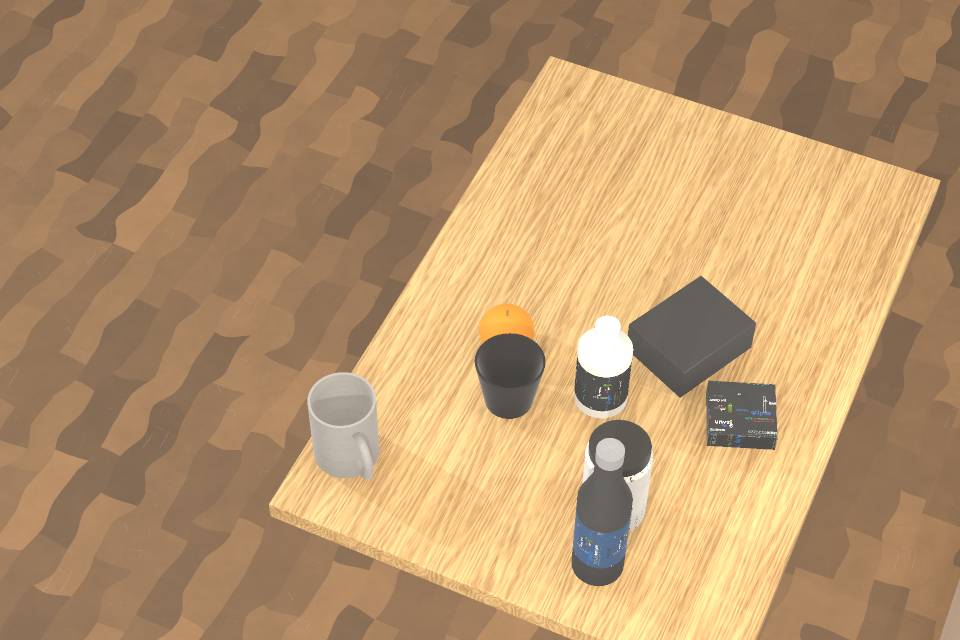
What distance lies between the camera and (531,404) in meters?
2.133

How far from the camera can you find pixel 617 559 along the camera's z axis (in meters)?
1.957

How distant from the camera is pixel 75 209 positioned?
10.385 feet

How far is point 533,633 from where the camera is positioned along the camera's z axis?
2644 mm

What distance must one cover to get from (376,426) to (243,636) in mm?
724

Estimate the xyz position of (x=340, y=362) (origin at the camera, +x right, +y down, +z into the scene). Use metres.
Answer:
(-0.234, 0.071, 2.956)

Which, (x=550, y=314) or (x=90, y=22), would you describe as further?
(x=90, y=22)

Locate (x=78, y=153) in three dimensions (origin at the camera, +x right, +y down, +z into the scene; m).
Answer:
(-0.742, -0.308, 3.251)

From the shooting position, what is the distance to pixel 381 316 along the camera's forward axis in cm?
301.8

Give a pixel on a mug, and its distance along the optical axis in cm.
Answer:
(343,409), 209.9 cm

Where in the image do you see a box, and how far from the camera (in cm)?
(691, 336), 214.8 cm

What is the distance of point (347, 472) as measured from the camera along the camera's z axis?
6.791ft

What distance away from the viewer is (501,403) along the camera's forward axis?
2.099m

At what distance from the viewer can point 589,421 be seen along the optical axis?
2132 mm

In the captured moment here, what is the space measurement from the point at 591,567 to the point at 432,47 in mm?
1690

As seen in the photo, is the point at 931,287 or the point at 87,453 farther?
the point at 931,287

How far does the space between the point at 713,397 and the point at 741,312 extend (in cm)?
12.1

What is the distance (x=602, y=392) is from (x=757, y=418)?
0.189m

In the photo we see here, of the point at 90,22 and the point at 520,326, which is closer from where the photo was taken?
the point at 520,326
